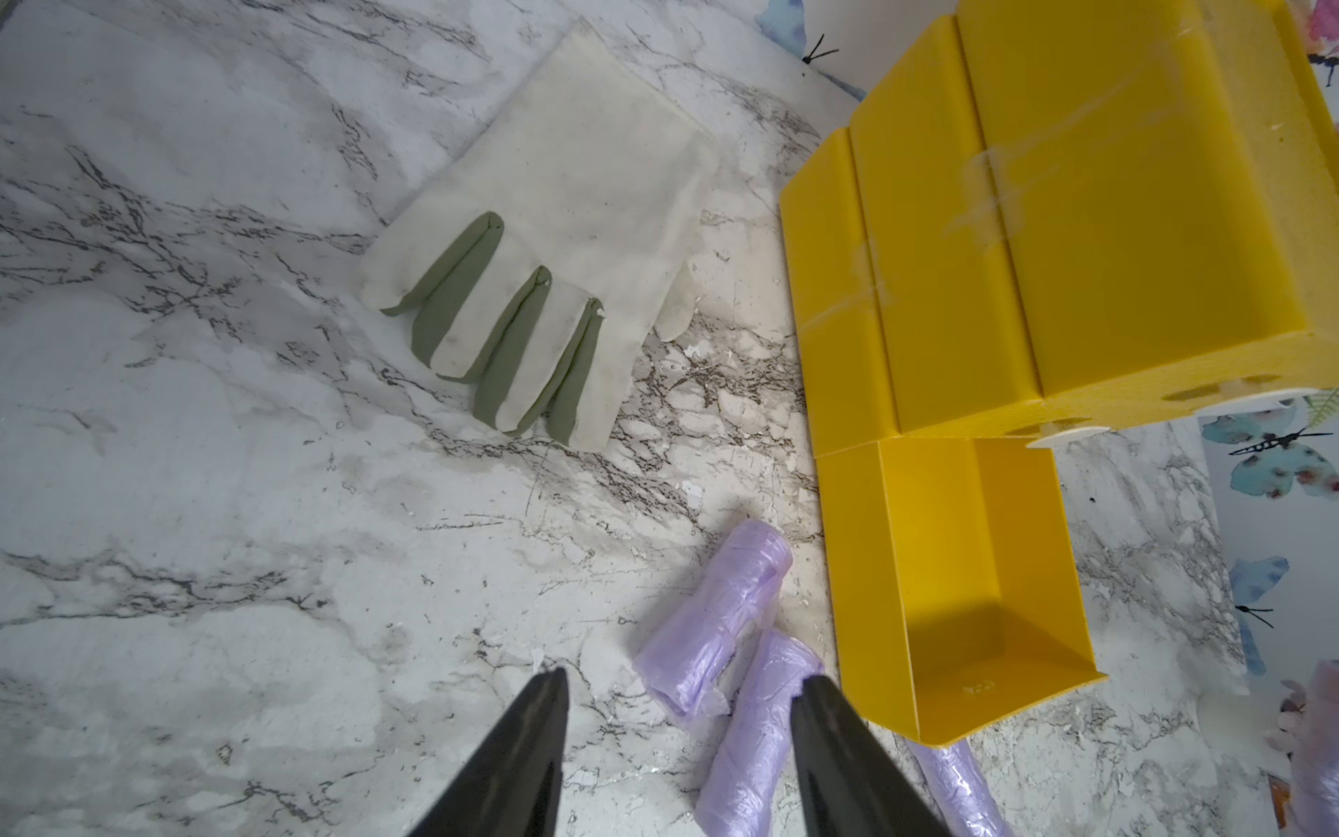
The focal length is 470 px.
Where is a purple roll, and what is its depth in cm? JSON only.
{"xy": [685, 655], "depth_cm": 23.8}
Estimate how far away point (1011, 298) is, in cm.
21.5
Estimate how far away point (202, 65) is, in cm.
23.0
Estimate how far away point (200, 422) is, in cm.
20.2
